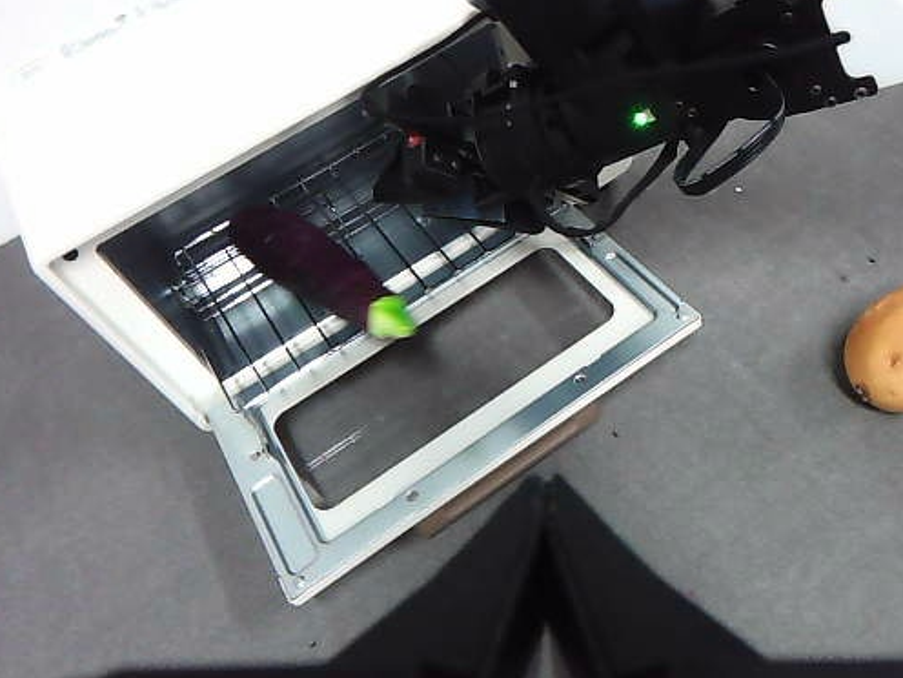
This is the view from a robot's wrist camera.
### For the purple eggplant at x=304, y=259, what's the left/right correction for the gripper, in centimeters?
Approximately 15.6 cm to the left.

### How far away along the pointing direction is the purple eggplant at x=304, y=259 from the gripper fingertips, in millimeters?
About 413 mm along the axis.

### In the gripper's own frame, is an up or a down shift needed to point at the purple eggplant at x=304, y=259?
It's down.

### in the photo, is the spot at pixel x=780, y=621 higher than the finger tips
No.

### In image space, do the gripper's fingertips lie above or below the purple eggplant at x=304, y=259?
The gripper's fingertips appear below the purple eggplant at x=304, y=259 in the picture.

